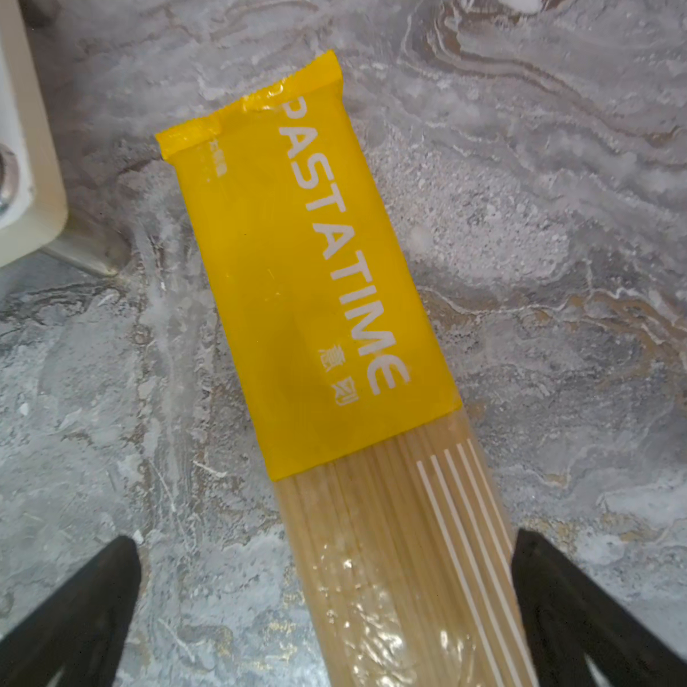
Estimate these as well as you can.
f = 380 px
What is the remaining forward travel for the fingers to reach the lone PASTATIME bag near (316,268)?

9.1 centimeters

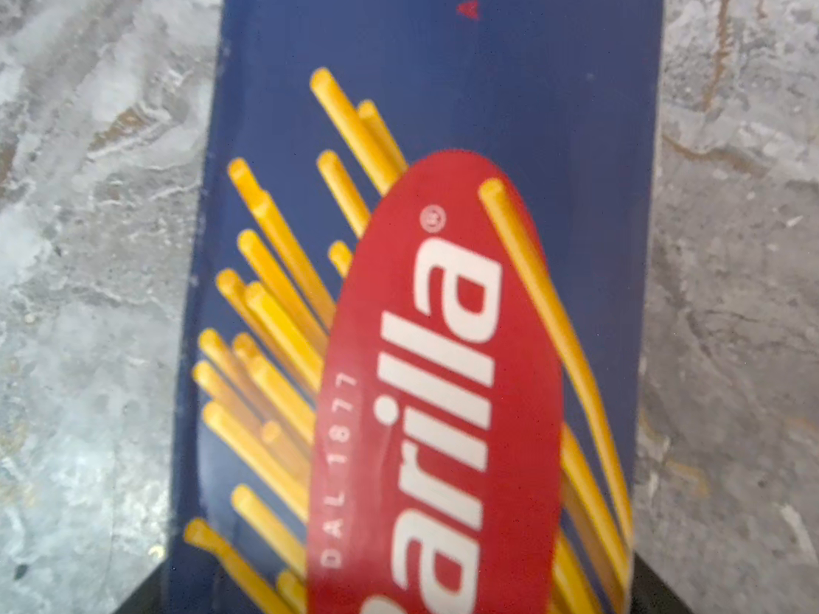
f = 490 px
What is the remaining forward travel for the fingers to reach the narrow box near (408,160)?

0.9 centimeters

